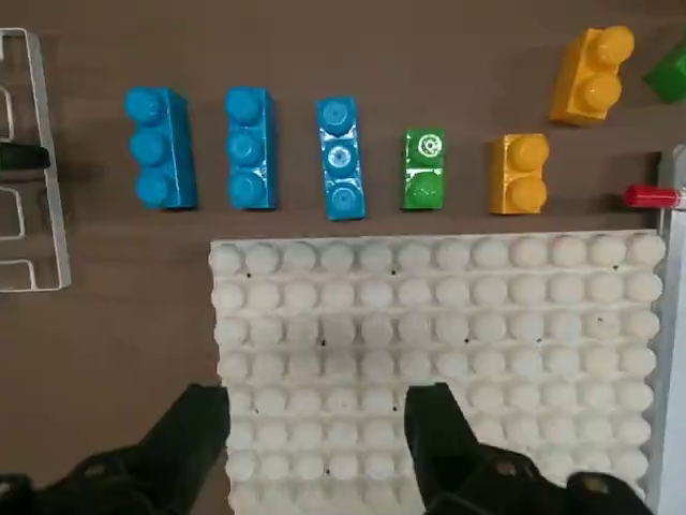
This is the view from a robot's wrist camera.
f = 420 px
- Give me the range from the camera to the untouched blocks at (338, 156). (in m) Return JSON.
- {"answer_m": 0.314}
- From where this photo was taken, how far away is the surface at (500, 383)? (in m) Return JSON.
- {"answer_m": 0.360}
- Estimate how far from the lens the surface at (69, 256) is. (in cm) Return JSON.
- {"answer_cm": 38.8}
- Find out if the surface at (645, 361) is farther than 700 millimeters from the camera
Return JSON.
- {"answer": false}
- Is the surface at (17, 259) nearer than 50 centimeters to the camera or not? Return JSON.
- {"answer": true}
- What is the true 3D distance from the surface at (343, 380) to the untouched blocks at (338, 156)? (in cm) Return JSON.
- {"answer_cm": 18.8}
